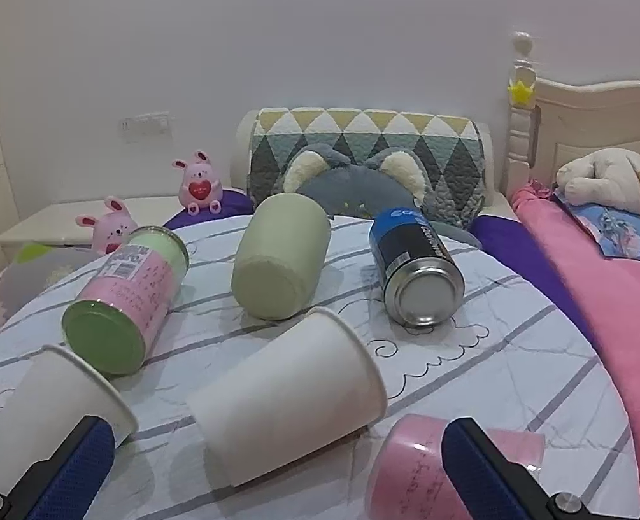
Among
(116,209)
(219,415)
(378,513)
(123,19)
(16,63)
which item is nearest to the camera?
(378,513)

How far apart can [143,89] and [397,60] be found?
2.862ft

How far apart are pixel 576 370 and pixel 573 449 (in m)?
0.080

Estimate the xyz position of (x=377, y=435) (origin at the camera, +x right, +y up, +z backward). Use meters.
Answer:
(0.034, -0.097, -0.205)

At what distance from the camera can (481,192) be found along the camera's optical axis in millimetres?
985

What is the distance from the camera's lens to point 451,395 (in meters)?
0.232

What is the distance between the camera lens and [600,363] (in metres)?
0.255

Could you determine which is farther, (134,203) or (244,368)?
(134,203)

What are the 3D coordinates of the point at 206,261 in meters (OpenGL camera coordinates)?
(-0.118, -0.001, -0.398)

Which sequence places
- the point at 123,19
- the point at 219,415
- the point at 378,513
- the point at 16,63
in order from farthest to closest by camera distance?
the point at 16,63 → the point at 123,19 → the point at 219,415 → the point at 378,513

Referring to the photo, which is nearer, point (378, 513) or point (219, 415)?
point (378, 513)

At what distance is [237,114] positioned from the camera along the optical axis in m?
1.229

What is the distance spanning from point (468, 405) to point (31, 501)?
0.764 ft

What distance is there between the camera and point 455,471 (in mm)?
98

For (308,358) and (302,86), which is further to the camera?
(302,86)

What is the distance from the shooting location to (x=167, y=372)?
24.9 cm

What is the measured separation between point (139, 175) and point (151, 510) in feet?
4.798

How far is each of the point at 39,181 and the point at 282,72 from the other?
1.241 meters

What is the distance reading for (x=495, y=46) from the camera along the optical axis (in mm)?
971

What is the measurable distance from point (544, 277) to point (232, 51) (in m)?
1.088

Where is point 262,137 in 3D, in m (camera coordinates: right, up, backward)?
(-0.156, 0.353, -1.079)

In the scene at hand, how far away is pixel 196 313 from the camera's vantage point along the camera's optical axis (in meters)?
0.314

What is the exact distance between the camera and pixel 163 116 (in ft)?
4.168
